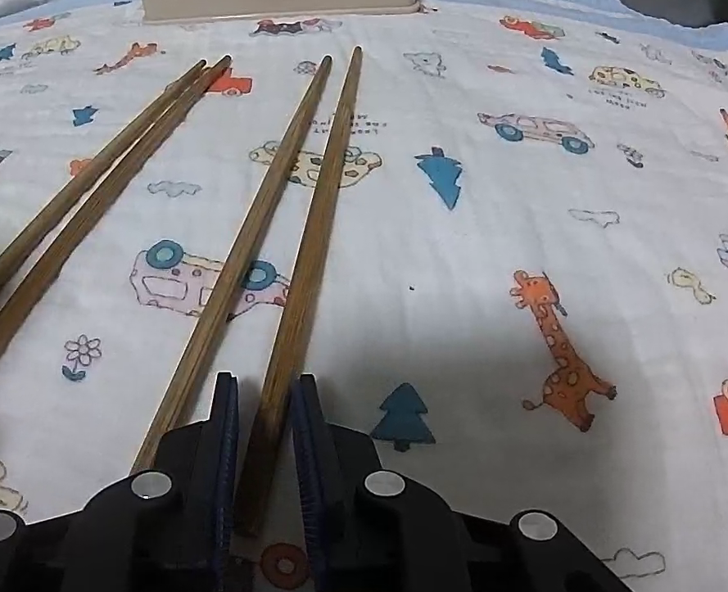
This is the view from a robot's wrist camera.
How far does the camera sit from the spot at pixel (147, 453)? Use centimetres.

Close to 11.5 cm.

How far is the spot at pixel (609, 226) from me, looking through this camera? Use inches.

7.1 in or so.

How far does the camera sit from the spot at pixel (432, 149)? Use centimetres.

Around 20.0 cm.

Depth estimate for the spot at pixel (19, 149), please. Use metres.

The spot at pixel (19, 149) sits about 0.196 m away.

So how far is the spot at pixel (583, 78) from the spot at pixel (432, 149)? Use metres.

Around 0.135 m.

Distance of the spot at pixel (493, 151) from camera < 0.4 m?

Yes.

